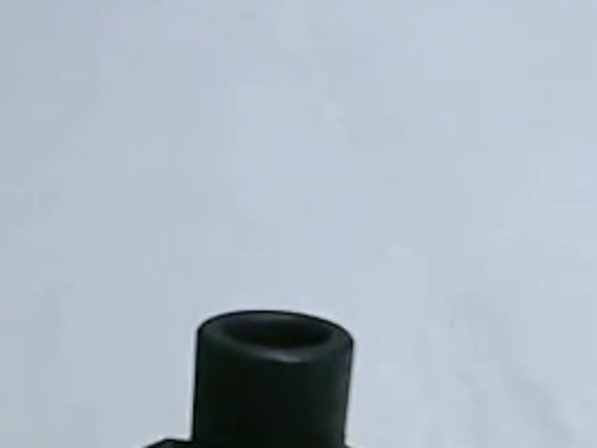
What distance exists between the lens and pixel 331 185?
0.277 metres

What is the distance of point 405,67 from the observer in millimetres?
309

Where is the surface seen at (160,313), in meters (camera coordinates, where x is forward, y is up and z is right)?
(0.256, -0.023, -0.035)

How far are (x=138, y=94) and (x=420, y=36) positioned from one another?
0.301 ft

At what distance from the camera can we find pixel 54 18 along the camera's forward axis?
377 mm

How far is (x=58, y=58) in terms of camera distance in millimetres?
357

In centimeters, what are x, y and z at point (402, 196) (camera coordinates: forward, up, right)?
(26.7, 0.7, 2.8)

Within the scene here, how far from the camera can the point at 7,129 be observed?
1.093 ft

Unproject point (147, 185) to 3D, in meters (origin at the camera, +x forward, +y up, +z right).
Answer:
(0.296, 0.011, -0.044)

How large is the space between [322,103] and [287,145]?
0.066 feet

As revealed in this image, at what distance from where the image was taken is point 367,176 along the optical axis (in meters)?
0.277

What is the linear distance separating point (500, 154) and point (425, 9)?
0.076 meters

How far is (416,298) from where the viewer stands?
24.0 cm

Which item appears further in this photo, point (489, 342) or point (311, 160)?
point (311, 160)

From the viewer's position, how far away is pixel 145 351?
24.7 centimetres

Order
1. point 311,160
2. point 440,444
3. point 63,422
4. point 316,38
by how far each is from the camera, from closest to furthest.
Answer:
point 440,444
point 63,422
point 311,160
point 316,38

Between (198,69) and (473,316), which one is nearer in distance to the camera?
(473,316)

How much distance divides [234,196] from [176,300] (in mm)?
40

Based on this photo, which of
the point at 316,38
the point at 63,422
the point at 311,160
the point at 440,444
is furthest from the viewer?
the point at 316,38

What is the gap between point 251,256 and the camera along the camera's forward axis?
264 mm

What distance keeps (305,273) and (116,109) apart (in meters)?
0.106

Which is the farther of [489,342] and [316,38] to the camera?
[316,38]

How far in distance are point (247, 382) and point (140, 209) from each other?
0.173 meters
